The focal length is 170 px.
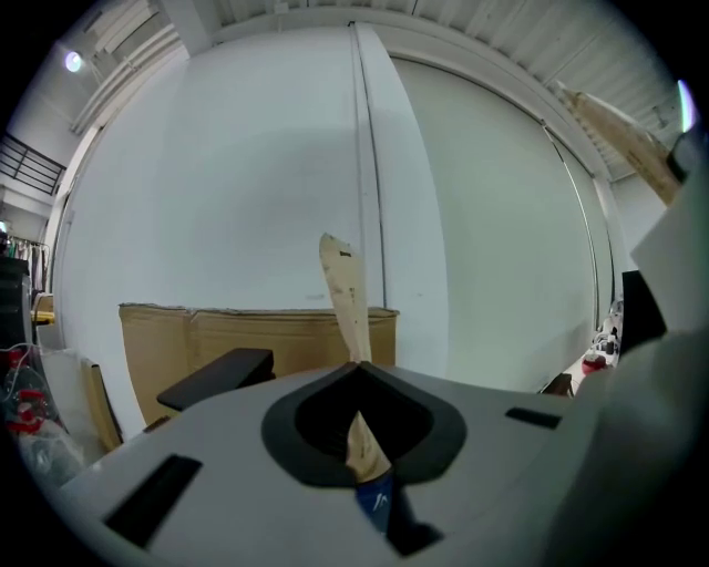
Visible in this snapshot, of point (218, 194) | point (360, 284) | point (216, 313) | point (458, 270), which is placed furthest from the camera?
point (458, 270)

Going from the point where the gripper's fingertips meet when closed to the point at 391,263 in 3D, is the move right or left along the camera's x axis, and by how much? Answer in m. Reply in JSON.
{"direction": "right", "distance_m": 0.043}

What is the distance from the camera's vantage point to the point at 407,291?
229 mm

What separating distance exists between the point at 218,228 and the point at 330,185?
210 millimetres

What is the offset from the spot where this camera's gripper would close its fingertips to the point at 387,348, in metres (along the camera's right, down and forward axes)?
(0.032, 0.029, 0.091)

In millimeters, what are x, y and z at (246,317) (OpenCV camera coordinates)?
(-146, 46, 200)

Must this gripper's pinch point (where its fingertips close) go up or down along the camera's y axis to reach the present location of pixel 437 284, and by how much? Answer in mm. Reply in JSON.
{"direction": "up", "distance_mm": 52}

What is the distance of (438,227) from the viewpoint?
0.239 m

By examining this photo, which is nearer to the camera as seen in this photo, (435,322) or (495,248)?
(435,322)

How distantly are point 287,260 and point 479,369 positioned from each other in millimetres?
538

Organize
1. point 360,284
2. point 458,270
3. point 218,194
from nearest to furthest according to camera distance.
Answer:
point 360,284, point 218,194, point 458,270

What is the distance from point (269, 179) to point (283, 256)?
14.8 centimetres

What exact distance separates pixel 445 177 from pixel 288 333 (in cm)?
55.0

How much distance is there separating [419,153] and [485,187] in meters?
0.355

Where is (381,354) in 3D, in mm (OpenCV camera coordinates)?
(33, 90, 200)

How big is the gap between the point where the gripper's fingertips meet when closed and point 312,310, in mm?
121

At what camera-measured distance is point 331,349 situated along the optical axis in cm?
19.7

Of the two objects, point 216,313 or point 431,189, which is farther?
point 431,189

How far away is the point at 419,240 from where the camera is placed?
0.773 feet

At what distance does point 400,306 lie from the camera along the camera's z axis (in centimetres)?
22.6

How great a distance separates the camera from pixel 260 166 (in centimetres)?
25.0

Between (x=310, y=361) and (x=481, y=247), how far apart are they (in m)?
0.497

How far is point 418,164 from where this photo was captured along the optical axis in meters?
0.246

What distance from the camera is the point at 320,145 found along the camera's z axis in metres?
0.263

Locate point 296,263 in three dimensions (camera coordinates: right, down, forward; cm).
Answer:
(-9.0, -3.1, 24.6)

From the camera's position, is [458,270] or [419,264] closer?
[419,264]

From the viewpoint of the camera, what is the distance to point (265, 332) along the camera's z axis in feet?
0.645
